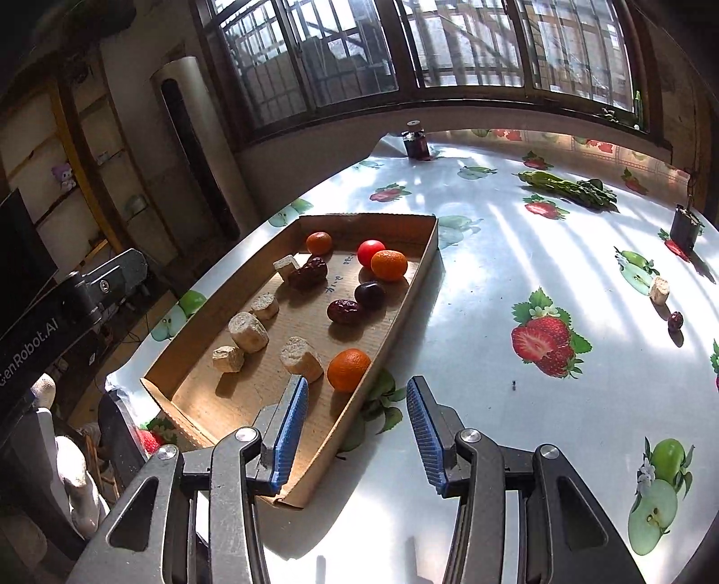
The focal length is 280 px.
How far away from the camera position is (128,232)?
4.289 feet

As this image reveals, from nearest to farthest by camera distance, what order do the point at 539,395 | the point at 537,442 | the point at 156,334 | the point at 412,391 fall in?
the point at 412,391, the point at 537,442, the point at 539,395, the point at 156,334

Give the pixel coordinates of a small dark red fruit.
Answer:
(675, 321)

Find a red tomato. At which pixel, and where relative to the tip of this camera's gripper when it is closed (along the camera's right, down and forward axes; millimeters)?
[371,253], offset (16, -95, 150)

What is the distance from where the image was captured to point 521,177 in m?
0.374

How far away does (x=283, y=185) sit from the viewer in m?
1.734

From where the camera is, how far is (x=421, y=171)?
0.509 metres

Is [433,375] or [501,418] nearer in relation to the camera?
[501,418]

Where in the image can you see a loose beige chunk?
(659, 291)

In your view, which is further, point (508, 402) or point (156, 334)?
point (156, 334)

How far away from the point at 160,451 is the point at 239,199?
6.572ft

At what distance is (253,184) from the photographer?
1.837 meters

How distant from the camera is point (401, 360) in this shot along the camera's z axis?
207 mm

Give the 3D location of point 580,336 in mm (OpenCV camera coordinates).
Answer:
(187, 22, 172)

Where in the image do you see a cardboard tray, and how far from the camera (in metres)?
(405, 306), 0.209 metres

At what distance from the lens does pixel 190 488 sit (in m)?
0.060

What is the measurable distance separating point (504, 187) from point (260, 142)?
1.734 meters

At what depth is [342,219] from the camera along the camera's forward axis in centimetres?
33.9

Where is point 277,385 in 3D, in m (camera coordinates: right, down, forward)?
(-0.064, 0.061, 0.214)

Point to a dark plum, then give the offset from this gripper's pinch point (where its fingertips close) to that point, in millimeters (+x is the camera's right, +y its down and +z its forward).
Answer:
[370,294], offset (12, -50, 113)

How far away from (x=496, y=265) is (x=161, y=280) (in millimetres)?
1852

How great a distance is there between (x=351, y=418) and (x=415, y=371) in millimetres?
60
